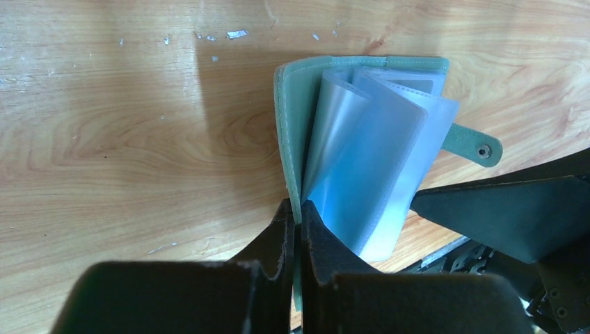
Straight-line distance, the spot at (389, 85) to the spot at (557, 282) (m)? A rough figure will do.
0.13 m
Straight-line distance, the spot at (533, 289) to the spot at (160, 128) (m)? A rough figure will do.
0.41 m
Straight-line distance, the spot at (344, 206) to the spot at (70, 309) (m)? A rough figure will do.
0.12 m
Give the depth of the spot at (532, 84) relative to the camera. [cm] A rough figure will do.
28 cm
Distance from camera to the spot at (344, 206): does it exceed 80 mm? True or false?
True
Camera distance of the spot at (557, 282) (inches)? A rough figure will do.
6 in
